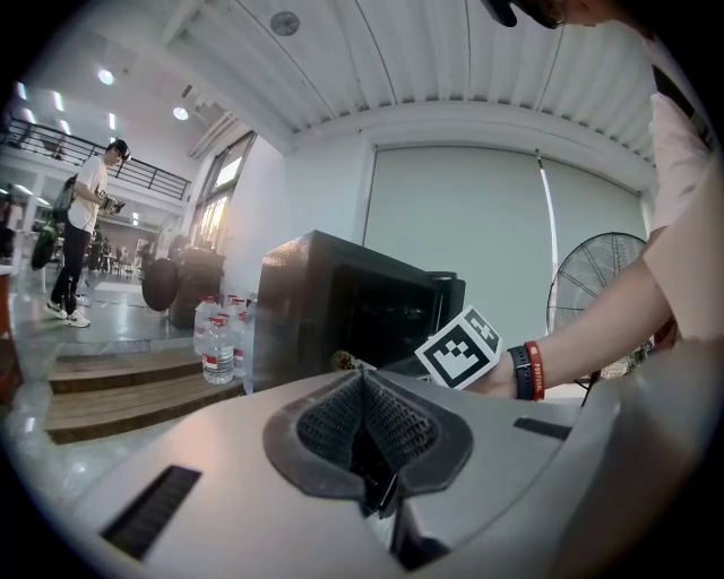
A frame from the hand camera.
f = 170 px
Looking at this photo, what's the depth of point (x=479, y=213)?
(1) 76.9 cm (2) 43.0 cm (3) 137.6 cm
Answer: 3
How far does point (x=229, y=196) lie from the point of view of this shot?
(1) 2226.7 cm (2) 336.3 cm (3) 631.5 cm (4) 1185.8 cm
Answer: 2
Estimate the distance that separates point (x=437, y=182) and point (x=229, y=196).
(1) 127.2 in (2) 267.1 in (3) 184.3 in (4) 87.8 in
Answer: 3
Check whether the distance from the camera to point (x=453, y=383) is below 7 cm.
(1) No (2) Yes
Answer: 1
